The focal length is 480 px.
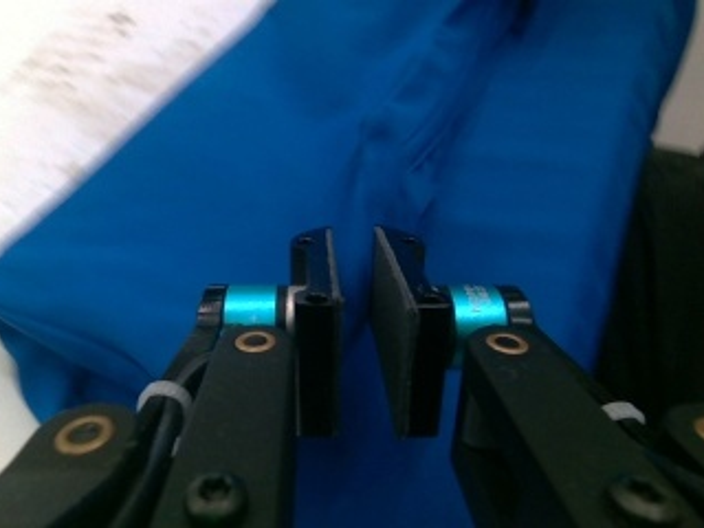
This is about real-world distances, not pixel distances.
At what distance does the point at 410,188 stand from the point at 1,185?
164mm

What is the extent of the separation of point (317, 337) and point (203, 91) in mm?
143

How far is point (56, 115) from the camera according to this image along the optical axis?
20.4cm

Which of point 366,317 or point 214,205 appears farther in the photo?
point 214,205

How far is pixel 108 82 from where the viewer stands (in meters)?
0.214

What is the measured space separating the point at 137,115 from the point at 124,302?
107 mm

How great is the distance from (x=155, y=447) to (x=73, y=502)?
1.3cm

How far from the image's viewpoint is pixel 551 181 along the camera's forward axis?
16.6 centimetres

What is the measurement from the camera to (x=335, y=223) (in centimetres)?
14.2

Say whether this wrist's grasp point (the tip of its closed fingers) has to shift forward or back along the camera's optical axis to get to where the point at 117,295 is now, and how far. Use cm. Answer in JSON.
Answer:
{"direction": "forward", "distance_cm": 1.8}

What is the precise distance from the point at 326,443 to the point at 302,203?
0.261ft

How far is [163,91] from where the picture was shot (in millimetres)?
207

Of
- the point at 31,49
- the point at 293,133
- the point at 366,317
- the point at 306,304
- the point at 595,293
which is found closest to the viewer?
the point at 306,304

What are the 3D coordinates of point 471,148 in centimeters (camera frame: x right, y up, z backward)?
(4.3, 4.2, -17.6)

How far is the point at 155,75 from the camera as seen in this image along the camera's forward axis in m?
0.213

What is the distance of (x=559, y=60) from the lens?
0.656 feet

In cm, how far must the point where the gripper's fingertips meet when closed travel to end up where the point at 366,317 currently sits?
1.4

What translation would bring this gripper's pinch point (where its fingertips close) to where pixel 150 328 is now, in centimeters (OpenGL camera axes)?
(-5.4, -1.5, -1.1)

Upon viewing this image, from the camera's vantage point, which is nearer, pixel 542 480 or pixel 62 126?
pixel 542 480

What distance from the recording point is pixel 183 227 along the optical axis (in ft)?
0.508

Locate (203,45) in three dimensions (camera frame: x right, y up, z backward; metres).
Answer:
(-0.072, 0.105, -0.224)

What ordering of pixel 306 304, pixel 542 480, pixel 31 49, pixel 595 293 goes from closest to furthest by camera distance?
1. pixel 542 480
2. pixel 306 304
3. pixel 595 293
4. pixel 31 49

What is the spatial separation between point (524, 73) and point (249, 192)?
0.121 meters

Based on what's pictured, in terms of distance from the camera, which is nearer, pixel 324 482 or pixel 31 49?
pixel 324 482

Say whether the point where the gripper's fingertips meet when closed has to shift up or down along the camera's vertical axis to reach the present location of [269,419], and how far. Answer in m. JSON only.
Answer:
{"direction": "down", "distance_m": 0.017}

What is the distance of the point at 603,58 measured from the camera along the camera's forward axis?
0.201 metres

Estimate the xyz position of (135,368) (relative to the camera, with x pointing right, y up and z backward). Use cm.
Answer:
(-5.5, -2.7, -11.7)
